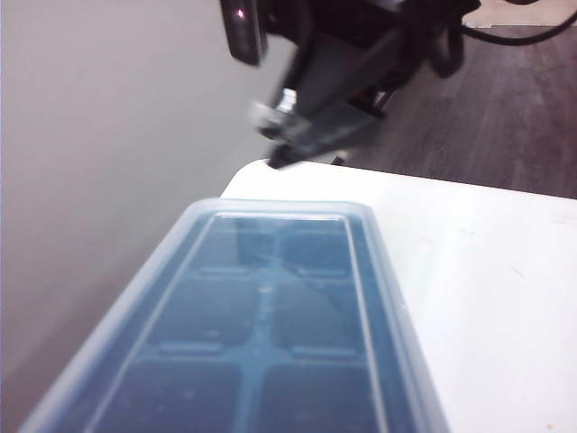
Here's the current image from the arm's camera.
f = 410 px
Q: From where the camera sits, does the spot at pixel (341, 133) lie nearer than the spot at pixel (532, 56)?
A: yes
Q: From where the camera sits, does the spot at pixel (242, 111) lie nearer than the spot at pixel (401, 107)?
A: yes
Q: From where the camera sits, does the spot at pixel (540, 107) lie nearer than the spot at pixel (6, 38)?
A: no
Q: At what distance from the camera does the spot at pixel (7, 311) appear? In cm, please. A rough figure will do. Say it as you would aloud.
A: sixty-two centimetres
